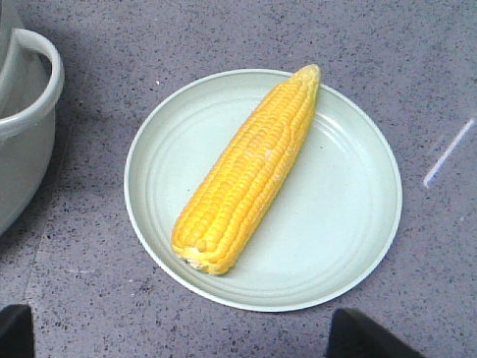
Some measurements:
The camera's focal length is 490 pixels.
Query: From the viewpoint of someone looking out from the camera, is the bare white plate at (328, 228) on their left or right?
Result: right
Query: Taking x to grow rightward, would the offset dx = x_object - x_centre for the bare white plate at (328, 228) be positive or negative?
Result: positive
